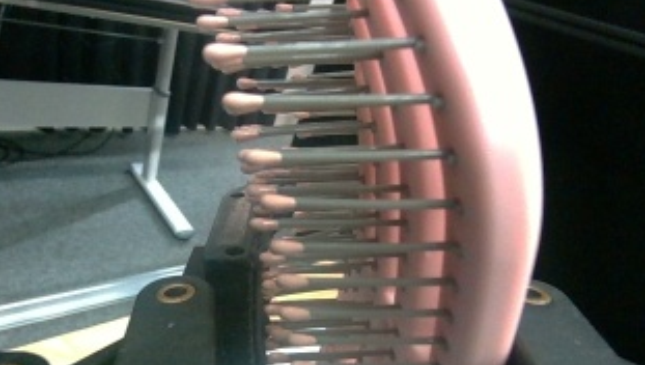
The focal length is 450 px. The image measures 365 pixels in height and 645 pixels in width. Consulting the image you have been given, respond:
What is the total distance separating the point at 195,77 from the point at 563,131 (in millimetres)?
1589

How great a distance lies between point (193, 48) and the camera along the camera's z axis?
78.89 inches

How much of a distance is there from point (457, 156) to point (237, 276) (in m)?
0.043

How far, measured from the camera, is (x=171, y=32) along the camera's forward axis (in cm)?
147.5

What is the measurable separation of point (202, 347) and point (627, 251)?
1.152 metres

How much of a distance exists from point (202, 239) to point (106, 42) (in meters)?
0.838

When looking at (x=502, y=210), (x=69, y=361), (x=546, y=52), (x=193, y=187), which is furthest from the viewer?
(x=193, y=187)

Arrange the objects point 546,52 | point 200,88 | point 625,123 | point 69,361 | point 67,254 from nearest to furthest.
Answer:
point 69,361 → point 625,123 → point 546,52 → point 67,254 → point 200,88

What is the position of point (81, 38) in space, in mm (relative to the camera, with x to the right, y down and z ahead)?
(-878, -526, 1598)

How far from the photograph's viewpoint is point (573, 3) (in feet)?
3.409

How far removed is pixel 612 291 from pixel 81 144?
6.234 ft

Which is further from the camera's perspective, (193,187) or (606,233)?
(193,187)

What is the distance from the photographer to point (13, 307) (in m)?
1.070

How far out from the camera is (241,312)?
0.262ft

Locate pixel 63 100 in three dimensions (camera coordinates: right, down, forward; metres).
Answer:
(-0.852, -0.270, 1.424)

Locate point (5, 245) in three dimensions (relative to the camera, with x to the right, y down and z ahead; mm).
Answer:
(-936, 185, 1239)

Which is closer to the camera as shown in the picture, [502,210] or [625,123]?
[502,210]

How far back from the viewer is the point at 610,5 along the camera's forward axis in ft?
3.252

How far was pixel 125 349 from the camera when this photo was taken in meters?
0.058

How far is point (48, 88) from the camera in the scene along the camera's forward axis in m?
1.376

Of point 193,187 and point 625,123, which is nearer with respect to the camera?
point 625,123

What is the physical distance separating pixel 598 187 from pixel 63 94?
1.520m

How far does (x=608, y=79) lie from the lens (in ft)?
3.223
